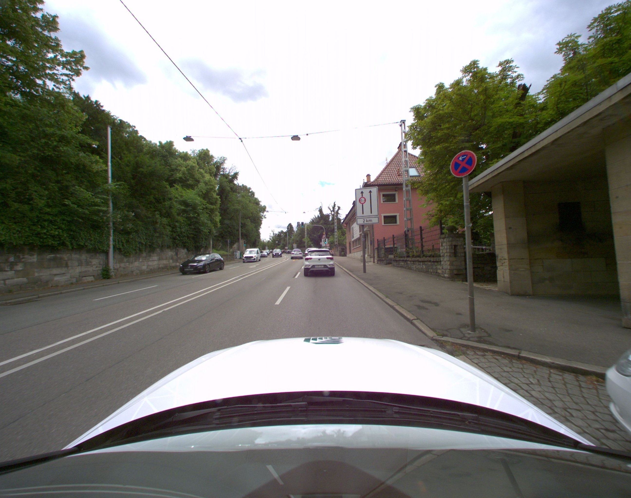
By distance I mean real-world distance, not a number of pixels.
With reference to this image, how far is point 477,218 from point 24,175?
19141 millimetres

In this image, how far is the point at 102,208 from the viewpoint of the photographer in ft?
38.4

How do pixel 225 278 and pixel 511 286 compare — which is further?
pixel 225 278

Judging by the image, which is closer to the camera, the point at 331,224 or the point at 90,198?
the point at 90,198

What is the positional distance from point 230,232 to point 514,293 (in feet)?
132

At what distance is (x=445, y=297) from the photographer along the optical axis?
6164 millimetres

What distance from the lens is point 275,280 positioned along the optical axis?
11697 millimetres

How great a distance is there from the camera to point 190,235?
71.2 feet

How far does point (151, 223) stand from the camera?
17.4 metres

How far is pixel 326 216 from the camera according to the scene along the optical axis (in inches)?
2202

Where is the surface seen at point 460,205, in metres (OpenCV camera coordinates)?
(4.94, -1.47, 8.31)

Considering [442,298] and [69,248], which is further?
[69,248]

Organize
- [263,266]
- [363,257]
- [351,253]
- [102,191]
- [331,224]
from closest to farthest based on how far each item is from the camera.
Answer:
[102,191], [263,266], [363,257], [351,253], [331,224]

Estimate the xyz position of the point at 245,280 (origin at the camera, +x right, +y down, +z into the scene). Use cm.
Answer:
(-370, 162, 1171)

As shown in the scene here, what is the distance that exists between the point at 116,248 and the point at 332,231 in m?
43.9

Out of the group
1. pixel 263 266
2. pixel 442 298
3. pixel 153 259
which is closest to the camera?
pixel 442 298

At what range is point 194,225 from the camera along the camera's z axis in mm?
22300

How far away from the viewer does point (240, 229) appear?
42466 mm

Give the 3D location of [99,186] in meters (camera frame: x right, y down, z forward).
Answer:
(-11.87, -3.25, 12.72)

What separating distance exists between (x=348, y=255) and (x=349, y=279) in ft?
80.4

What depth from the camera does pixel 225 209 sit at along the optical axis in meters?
42.9

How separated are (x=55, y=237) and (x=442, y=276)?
17.0 m

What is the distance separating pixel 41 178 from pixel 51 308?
288 inches
